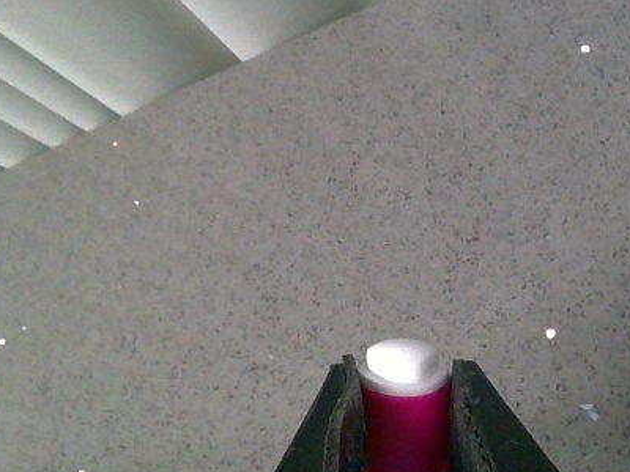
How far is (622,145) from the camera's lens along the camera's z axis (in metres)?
0.298

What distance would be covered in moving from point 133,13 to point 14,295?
251 millimetres

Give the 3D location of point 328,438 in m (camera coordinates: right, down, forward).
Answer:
(0.002, 0.025, 0.078)

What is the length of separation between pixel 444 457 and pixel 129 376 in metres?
0.365

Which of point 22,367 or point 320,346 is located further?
point 22,367

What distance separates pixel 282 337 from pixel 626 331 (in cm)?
18.6

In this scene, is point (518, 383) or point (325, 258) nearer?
point (518, 383)

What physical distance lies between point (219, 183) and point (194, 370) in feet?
0.446

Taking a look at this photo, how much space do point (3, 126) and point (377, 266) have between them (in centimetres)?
42.3

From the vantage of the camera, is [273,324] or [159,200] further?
[159,200]

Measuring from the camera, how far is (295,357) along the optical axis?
0.354 meters

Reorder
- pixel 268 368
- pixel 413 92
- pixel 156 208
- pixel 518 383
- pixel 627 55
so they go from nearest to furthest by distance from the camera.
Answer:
pixel 518 383
pixel 627 55
pixel 268 368
pixel 413 92
pixel 156 208

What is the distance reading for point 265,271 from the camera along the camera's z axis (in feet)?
1.294

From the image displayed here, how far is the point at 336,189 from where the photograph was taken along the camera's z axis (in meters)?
0.390

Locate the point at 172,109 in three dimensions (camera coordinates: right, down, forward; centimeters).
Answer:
(-11.6, -10.4, 52.7)

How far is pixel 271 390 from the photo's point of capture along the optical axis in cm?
35.4

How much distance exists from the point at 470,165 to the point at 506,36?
8.9 centimetres

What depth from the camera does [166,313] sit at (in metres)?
0.429

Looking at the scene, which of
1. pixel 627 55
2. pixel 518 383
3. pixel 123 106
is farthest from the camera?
pixel 123 106

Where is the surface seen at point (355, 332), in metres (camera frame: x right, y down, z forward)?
(0.022, 0.053, 0.339)

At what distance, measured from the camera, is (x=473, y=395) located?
0.086 meters

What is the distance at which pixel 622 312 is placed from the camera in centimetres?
26.5

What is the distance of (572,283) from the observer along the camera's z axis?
0.928ft
